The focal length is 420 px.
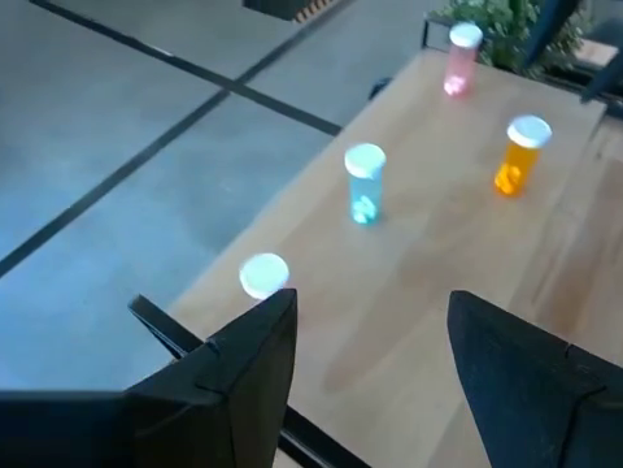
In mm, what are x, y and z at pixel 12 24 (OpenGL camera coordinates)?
(-1793, 1262, -2658)

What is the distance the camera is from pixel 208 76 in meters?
2.201

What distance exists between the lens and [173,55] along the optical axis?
91.82 inches

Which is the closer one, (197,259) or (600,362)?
(600,362)

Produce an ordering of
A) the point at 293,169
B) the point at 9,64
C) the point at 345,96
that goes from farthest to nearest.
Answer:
the point at 9,64 → the point at 345,96 → the point at 293,169

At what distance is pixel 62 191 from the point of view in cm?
179.9

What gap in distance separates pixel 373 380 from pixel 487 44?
0.422m

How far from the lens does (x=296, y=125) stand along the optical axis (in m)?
1.906

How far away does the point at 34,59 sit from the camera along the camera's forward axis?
241.4 cm

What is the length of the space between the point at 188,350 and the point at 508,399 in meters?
0.228

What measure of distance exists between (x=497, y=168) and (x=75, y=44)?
279.0 centimetres

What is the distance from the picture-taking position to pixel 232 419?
5.8 cm

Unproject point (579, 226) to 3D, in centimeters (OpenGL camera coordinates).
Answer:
(31.8, 0.9, -47.4)

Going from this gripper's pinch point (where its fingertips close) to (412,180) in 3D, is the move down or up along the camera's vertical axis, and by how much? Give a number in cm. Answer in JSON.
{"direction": "up", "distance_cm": 6.5}

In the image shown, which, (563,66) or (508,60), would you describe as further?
(563,66)

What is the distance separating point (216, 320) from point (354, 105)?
1803 millimetres

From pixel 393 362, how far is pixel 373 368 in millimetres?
14

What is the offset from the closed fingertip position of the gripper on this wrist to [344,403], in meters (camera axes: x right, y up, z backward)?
(0.002, -0.081, -0.141)

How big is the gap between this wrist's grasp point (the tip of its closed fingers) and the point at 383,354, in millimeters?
168

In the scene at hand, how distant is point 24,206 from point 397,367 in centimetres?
195.1

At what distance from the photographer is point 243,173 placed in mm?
1760

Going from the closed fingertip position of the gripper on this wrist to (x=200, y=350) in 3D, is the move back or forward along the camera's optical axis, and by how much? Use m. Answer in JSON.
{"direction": "back", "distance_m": 0.036}

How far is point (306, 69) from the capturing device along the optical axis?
2.152 m

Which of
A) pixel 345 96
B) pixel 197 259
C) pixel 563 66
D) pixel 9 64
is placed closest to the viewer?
pixel 563 66

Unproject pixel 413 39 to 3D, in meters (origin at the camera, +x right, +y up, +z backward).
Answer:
(0.554, 1.051, -2.240)

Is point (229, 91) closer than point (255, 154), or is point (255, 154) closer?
point (255, 154)

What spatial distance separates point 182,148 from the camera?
6.172 ft
